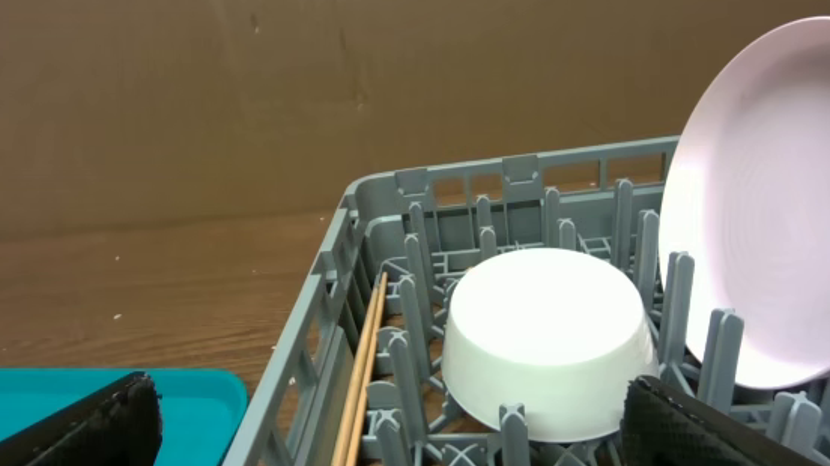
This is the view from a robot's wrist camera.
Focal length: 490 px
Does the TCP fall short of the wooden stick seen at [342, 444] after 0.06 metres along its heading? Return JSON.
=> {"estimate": true}
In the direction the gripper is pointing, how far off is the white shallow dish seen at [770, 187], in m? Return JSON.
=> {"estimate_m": 0.176}
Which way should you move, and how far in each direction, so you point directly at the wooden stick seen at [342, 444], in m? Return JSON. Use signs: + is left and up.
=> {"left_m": 0.028, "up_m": -0.159}
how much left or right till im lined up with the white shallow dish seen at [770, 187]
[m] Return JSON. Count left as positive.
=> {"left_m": -0.205}
